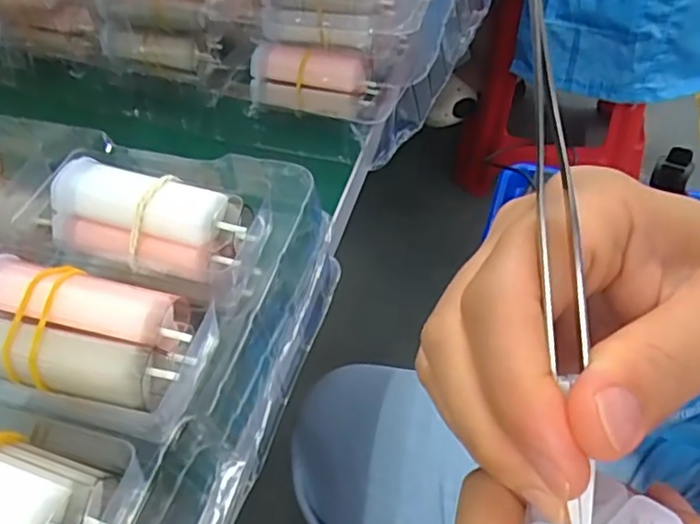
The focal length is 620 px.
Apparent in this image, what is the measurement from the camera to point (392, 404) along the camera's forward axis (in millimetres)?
449

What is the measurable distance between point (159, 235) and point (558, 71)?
40.53 inches

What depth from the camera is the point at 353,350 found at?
1.214 m

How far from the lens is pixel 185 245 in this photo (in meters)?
0.212

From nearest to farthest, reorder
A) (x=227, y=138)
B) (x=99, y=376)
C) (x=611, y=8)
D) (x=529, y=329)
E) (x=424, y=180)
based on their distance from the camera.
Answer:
(x=529, y=329)
(x=99, y=376)
(x=227, y=138)
(x=611, y=8)
(x=424, y=180)

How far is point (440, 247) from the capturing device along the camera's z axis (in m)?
1.339

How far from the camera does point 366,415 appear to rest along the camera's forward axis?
1.507ft

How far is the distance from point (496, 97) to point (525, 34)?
275 millimetres

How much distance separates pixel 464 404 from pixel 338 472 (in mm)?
350

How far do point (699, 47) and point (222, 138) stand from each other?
3.402 ft

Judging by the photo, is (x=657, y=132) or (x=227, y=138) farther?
(x=657, y=132)

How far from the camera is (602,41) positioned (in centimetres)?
105.8

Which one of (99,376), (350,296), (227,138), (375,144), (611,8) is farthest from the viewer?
(350,296)

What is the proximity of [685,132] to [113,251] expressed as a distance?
5.530ft

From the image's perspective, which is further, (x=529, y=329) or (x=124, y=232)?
(x=124, y=232)

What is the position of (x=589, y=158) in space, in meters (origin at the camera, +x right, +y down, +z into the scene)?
(0.511, -0.221, 1.313)

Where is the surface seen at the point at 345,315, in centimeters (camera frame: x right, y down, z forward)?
(-0.8, 10.7, 121.8)

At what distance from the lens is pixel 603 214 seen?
0.143 m

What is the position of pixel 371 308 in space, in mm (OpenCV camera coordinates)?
(43, 93, 1234)

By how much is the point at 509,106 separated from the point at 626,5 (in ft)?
1.293

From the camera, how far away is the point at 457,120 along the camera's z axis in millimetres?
1370

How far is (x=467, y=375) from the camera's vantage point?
141mm
